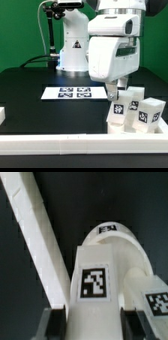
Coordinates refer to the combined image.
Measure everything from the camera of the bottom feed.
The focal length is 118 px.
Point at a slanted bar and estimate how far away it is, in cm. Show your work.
Pixel: (34, 239)
Endpoints: (28, 246), (54, 236)
Apparent size = sqrt((54 - 28)^2 + (246 - 236)^2) = 28 px
Physical size ≈ 3.4 cm
Depth = focal length * physical size / apparent size = 118 * 3.4 / 28 = 14.3 cm
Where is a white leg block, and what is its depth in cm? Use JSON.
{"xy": [94, 284], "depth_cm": 8.7}
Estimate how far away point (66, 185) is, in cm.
15.6
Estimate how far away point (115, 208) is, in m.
0.16
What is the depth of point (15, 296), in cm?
19.6
